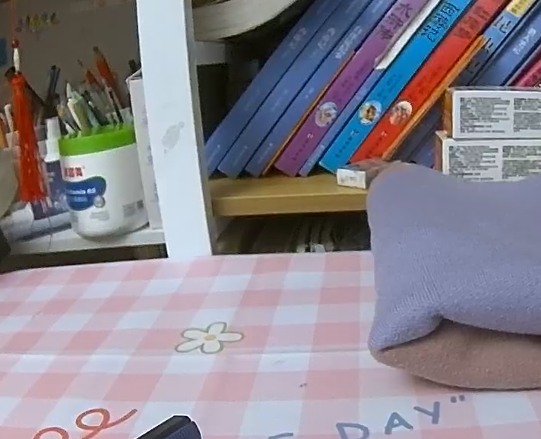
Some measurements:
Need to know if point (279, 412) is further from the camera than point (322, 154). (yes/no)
no
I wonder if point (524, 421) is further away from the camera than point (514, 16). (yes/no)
no
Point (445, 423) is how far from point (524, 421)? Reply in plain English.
Approximately 3.5 cm.
